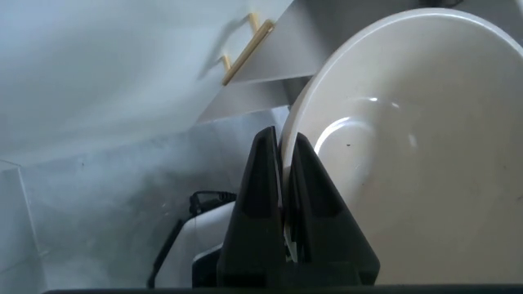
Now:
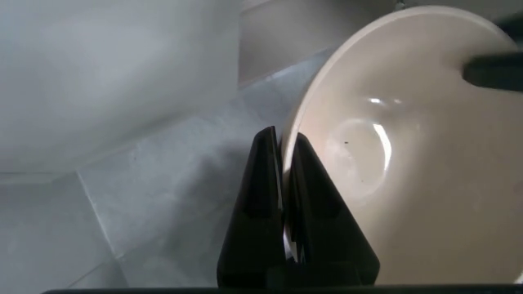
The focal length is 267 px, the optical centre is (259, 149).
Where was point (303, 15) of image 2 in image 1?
[246, 85]
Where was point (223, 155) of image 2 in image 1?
[163, 174]
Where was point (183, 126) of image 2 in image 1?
[133, 144]
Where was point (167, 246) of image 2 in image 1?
[96, 247]
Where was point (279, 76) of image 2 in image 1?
[218, 121]
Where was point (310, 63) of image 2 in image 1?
[242, 117]
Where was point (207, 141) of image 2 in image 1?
[151, 161]
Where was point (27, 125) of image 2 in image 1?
[67, 130]
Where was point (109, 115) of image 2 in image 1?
[109, 131]
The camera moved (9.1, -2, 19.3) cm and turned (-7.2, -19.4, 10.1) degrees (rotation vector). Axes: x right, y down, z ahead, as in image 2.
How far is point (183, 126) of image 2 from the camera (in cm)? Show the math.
Match in image 1: (133, 144)
Lens distortion: small
With the camera's turn undone = (133, 144) rotated by (7.2, 19.4, -10.1) degrees = (229, 125)
Shift in x = 229 − 183 = 46 px
Pixels from centre = 229 − 259 = -30 px
Depth = (focal length × move right − pixels from centre × move ahead) ÷ shift = (267 × 9.1 − (-30) × 19.3) ÷ 46 = (2429.7 − (-579)) ÷ 46 = 3008.7 ÷ 46 = 65.4 cm
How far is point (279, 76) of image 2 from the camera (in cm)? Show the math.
Match in image 1: (218, 121)
Lens distortion: small
With the camera's turn undone = (218, 121) rotated by (7.2, 19.4, -10.1) degrees = (302, 86)
Shift in x = 302 − 279 = 23 px
Pixels from centre = 302 − 259 = 43 px
Depth = (focal length × move right − pixels from centre × move ahead) ÷ shift = (267 × 9.1 − 43 × 19.3) ÷ 23 = (2429.7 − 829.9) ÷ 23 = 1599.8 ÷ 23 = 69.6 cm
